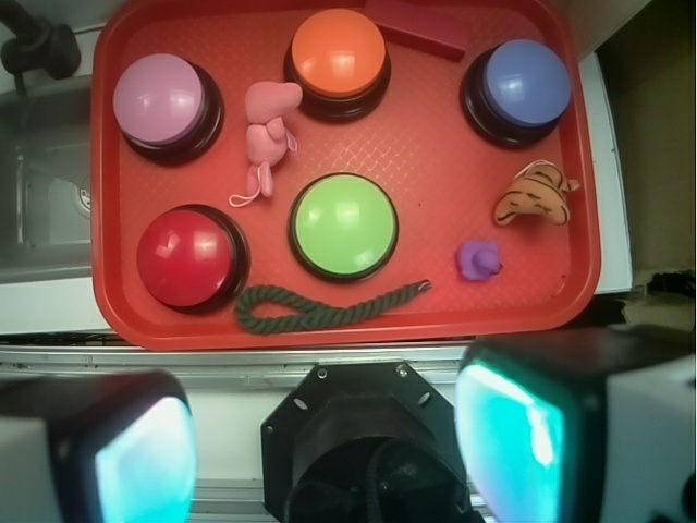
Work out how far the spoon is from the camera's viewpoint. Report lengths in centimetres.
I can't tell, because I don't see any spoon.
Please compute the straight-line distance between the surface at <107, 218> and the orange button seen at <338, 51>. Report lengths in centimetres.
The actual distance between the surface at <107, 218> and the orange button seen at <338, 51> is close to 22.3 cm.
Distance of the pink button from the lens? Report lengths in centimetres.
Along the camera's viewing axis, the pink button is 26.2 cm out.
